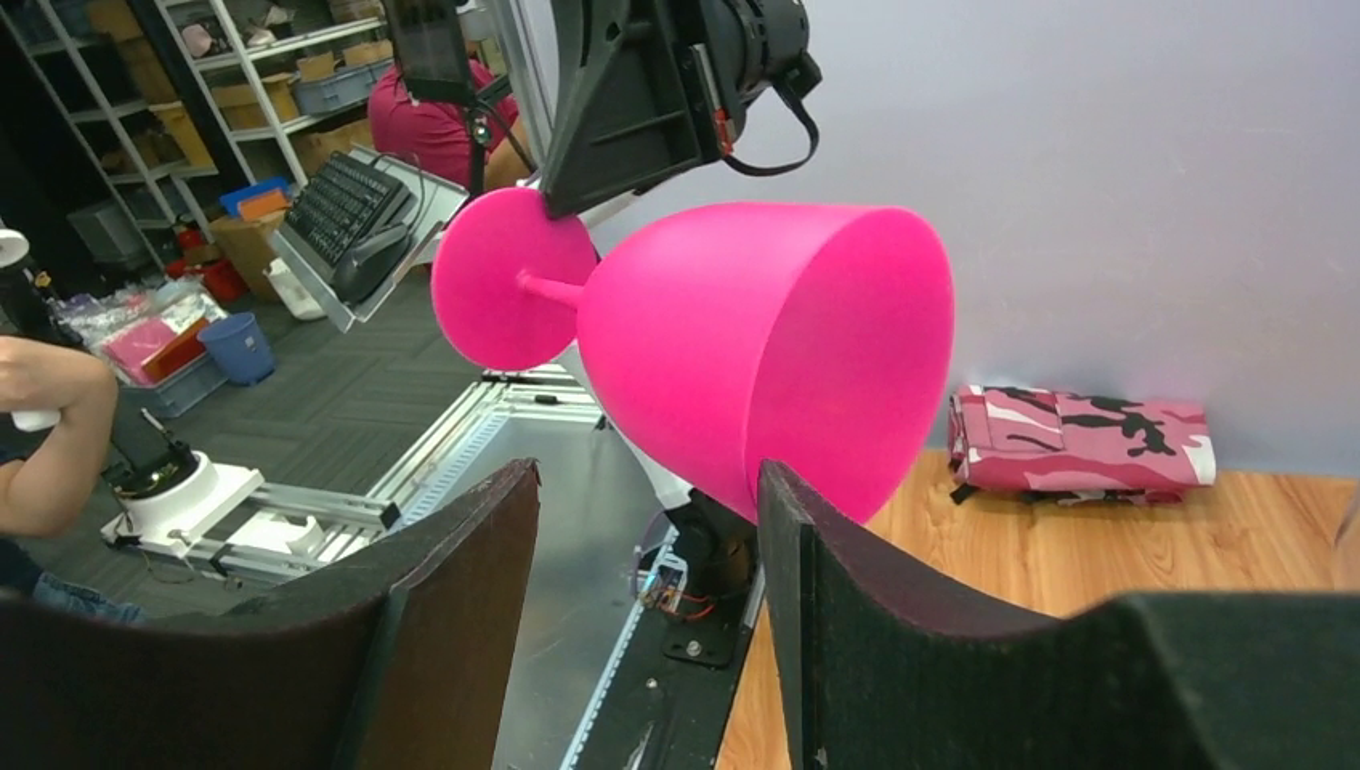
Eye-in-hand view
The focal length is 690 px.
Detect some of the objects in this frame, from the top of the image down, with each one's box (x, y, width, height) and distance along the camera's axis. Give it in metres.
- metal storage shelf: [157, 0, 228, 186], 3.623 m
- cardboard box: [119, 38, 59, 66], 3.653 m
- cardboard box: [343, 40, 50, 27], 3.777 m
- cardboard box: [297, 53, 38, 29], 3.680 m
- gray plastic bin: [292, 59, 99, 57], 3.767 m
- cardboard box: [212, 74, 88, 56], 3.637 m
- cardboard box: [292, 119, 80, 56], 3.788 m
- black keyboard: [284, 152, 130, 114], 0.829 m
- gray plastic bin: [125, 180, 64, 40], 4.012 m
- gray plastic bin: [67, 201, 79, 59], 3.886 m
- cardboard box: [210, 212, 75, 90], 3.722 m
- black computer mouse: [330, 223, 81, 82], 0.701 m
- blue trash bin: [197, 313, 79, 72], 3.140 m
- gray plastic bin: [123, 355, 103, 64], 3.051 m
- pink camouflage bag: [948, 385, 268, 119], 0.724 m

